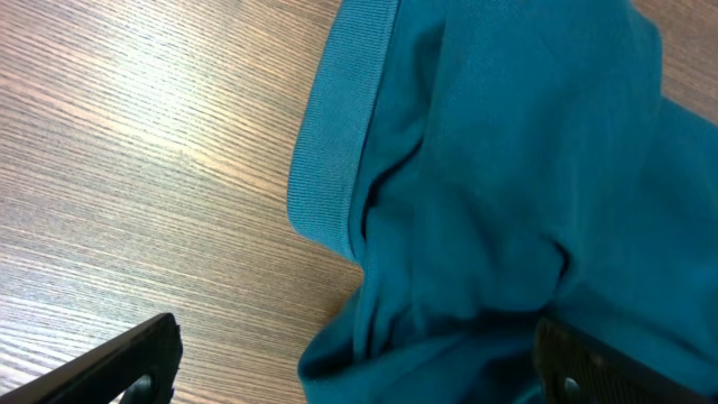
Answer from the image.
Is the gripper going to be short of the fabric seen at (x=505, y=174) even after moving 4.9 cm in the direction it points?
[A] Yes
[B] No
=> A
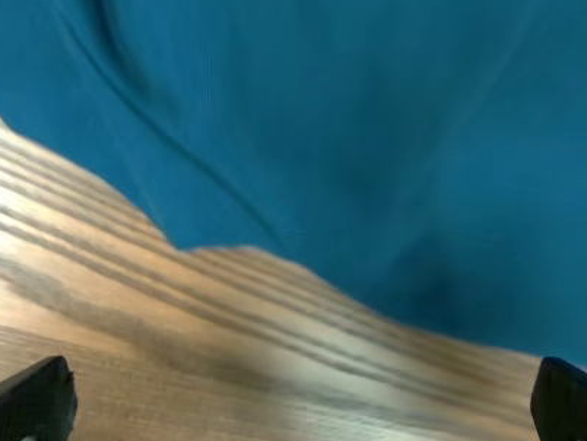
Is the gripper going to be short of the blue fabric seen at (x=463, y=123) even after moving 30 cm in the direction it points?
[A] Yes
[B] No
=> B
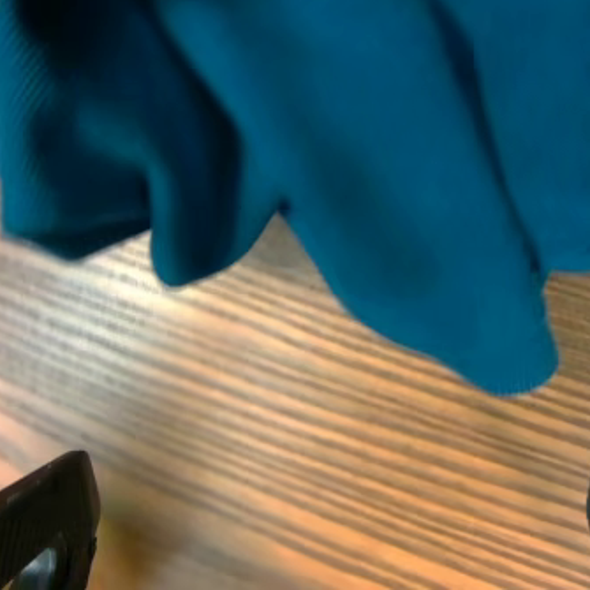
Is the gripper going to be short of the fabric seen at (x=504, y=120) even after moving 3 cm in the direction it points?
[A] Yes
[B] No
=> A
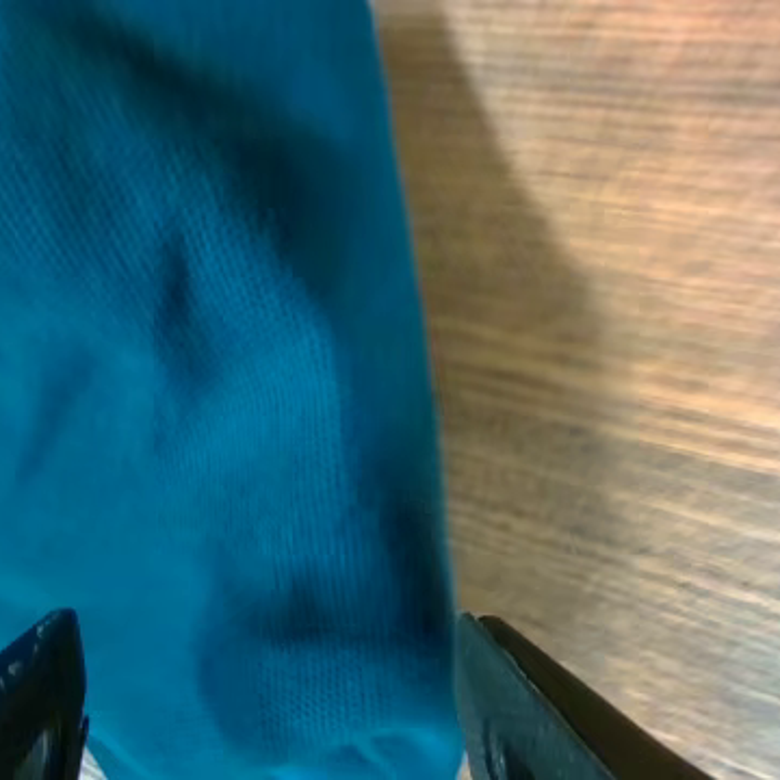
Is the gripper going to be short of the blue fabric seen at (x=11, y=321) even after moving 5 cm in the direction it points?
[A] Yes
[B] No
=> A
